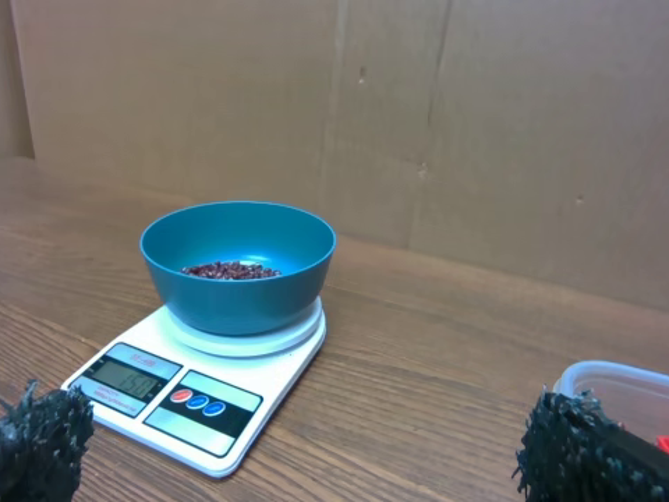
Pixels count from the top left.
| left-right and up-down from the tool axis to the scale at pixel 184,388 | 9.7cm left; 16.4cm down |
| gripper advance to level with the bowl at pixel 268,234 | 36.4cm |
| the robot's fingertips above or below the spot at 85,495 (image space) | above |
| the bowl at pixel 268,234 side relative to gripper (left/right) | left |
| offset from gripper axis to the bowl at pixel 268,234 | 4.9cm left; 11.2cm down |
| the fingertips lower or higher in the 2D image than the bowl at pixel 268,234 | lower |
